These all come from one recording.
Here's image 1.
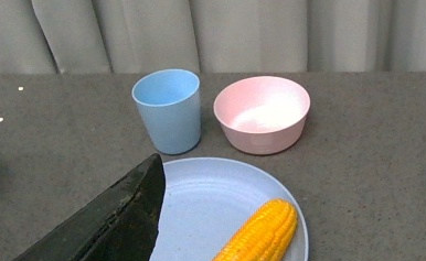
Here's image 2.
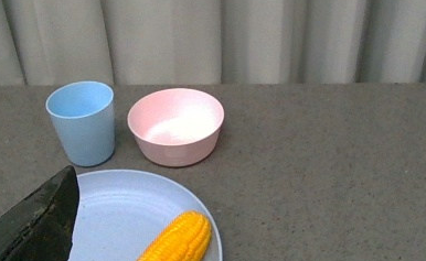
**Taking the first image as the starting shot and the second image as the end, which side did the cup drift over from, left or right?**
Right.

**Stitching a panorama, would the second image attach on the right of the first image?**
Yes.

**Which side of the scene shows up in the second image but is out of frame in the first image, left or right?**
Right.

